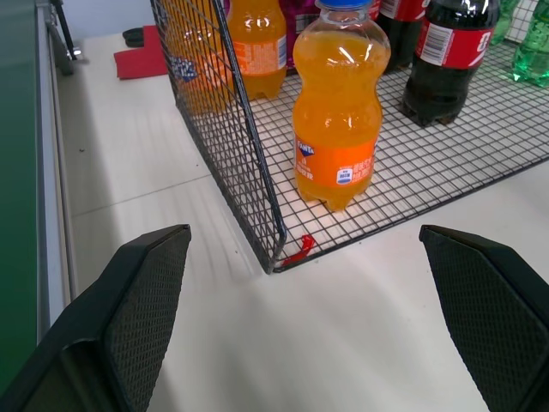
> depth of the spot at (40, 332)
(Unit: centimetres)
about 13.4 cm
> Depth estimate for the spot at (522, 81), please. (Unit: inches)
about 16.2 in
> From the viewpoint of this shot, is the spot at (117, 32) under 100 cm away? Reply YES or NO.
YES
